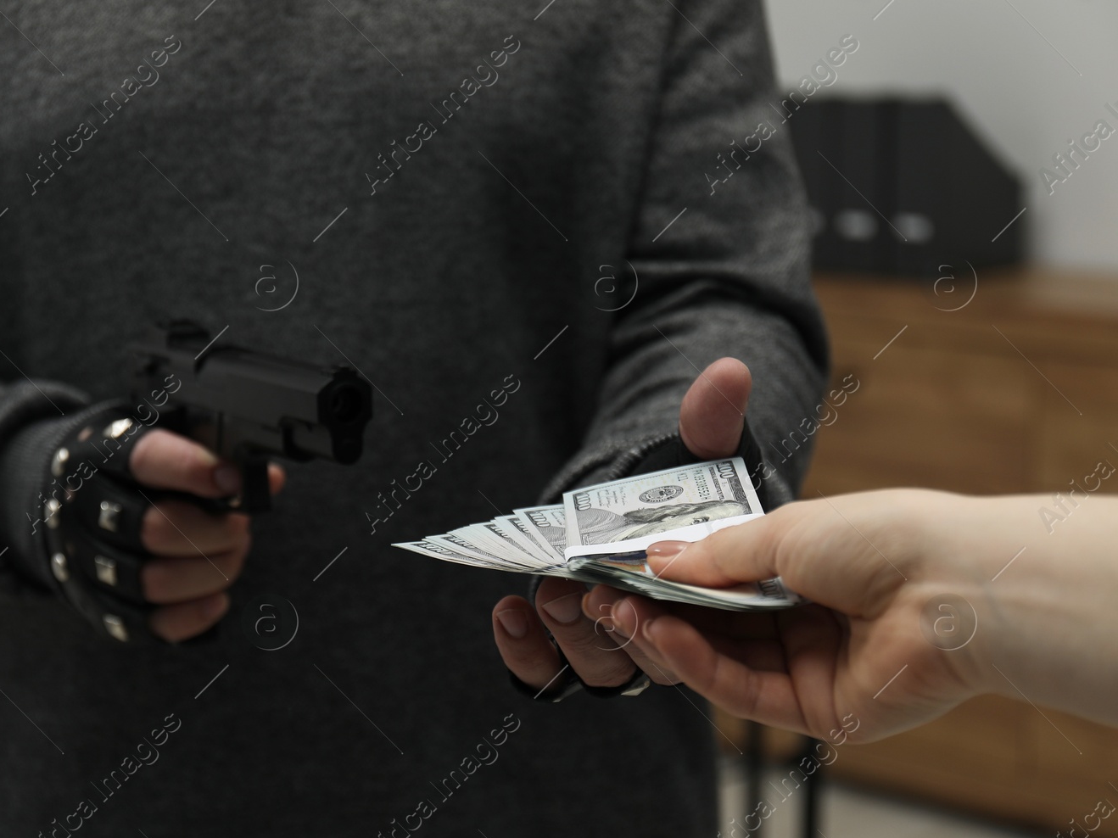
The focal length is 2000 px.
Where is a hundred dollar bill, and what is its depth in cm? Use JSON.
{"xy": [680, 592], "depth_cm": 80.8}
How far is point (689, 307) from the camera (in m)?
1.00
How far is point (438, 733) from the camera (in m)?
1.01
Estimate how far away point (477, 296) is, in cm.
100.2
